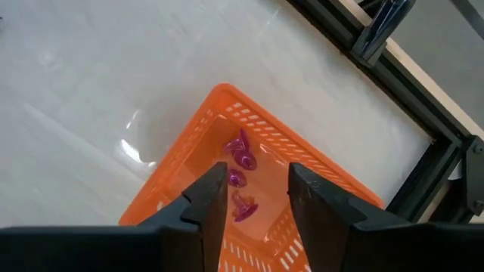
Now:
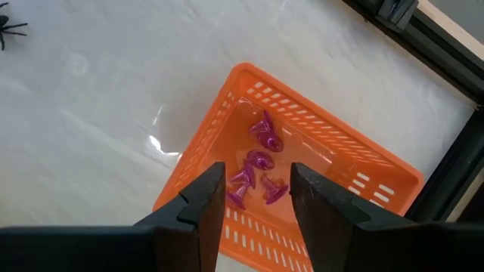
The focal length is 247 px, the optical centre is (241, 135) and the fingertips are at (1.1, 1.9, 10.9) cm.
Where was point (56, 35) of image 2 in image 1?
[33, 31]
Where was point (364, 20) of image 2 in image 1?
[339, 53]
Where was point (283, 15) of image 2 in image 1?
[264, 38]
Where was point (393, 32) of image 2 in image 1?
[364, 67]
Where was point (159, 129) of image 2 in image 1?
[135, 137]
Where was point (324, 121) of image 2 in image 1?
[296, 144]
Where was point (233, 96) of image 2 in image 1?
[211, 113]
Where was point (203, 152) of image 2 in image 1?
[177, 166]
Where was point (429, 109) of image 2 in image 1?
[392, 140]
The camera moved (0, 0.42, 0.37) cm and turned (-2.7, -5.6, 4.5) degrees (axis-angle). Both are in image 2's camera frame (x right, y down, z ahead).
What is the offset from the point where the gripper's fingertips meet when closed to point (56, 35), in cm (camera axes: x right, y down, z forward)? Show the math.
Match in image 1: (33, 31)
Lens distortion: small
Without the rotation = (33, 31) rotated by (2.7, 5.6, -4.5) degrees = (61, 40)
Disparity in x = 61 - 56 = 5 px, too small to triangulate
Estimated depth ≈ 18.2 cm
Right of the camera ≈ -13.8 cm
Down from the camera ≈ -7.4 cm
From the fingertips = (right, down, depth) - fingertips = (-13.8, -7.4, 18.2) - (1.1, 1.9, 10.9) = (-14.9, -9.3, 7.3) cm
Is that point where the fingertips would close? no
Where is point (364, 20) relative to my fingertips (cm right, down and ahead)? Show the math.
Match in image 1: (339, 53)
Lens distortion: small
Without the rotation = (339, 53) rotated by (2.7, 5.6, -4.5) degrees = (362, 27)
Disparity in y = 27 - 20 = 7 px, too small to triangulate
Estimated depth ≈ 20.4 cm
Right of the camera ≈ 10.3 cm
Down from the camera ≈ -9.6 cm
From the fingertips = (right, down, depth) - fingertips = (10.3, -9.6, 20.4) - (1.1, 1.9, 10.9) = (9.2, -11.5, 9.5) cm
Is that point where the fingertips would close? no
